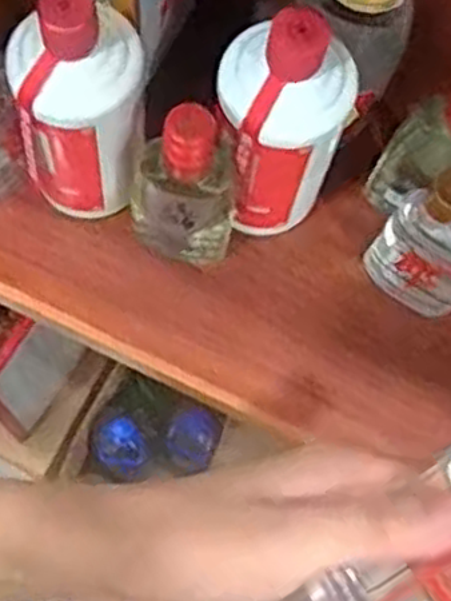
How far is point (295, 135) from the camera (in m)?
0.483
